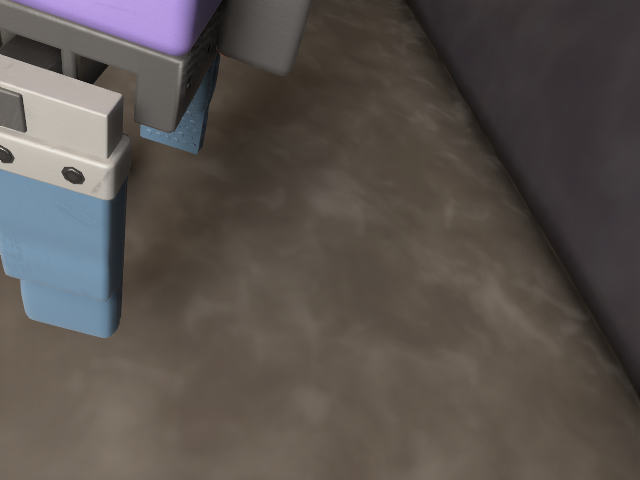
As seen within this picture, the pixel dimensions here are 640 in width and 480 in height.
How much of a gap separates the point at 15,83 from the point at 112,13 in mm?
23

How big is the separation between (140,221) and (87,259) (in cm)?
12.0

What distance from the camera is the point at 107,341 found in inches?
8.14

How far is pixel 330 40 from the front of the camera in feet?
1.444

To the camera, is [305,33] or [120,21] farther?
[305,33]

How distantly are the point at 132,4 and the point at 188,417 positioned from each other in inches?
5.97

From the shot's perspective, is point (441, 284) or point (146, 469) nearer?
point (146, 469)

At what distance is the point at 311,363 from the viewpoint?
0.750ft

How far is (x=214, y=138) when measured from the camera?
30.9 centimetres

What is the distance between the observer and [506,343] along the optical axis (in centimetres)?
27.2

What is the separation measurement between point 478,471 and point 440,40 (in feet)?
1.181

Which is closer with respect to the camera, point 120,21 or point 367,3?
point 120,21

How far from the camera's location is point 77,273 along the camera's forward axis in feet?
0.456

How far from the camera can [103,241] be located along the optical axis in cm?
12.8

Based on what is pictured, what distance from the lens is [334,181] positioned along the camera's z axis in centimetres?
31.7

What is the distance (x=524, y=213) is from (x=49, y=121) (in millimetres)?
322

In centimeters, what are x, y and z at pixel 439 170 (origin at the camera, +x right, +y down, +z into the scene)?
(8.5, -4.9, 36.0)

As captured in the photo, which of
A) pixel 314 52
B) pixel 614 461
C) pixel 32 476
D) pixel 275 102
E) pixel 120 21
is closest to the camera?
pixel 120 21

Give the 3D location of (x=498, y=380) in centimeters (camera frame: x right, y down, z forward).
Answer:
(8.9, 7.0, 25.4)

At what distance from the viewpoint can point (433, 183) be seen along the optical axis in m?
0.348

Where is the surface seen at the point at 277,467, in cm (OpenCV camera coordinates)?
(-1.6, 8.7, 19.5)

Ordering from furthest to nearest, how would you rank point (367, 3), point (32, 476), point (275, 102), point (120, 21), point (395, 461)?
point (367, 3) → point (275, 102) → point (395, 461) → point (32, 476) → point (120, 21)
